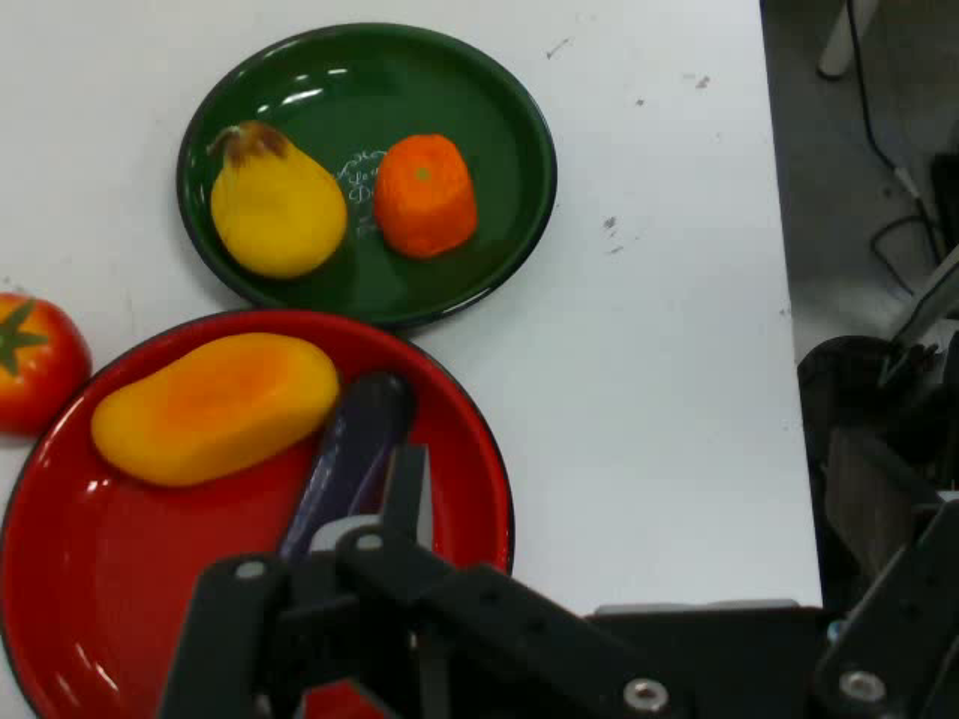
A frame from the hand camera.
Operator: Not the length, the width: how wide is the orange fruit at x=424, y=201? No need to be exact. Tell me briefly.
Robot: I'd put it at 2 inches.
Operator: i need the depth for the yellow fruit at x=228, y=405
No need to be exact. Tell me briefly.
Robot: I'd say 17 inches.
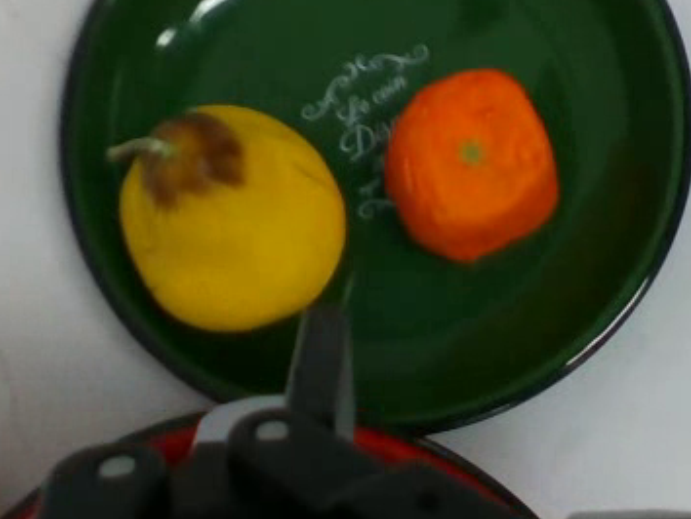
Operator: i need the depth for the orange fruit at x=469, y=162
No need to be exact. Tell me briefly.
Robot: I'd say 15 inches.
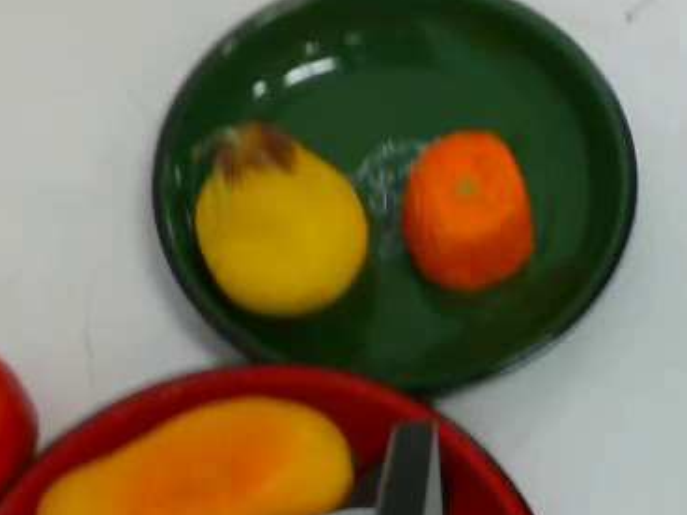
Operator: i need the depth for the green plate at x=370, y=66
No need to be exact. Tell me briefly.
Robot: I'd say 23 inches.
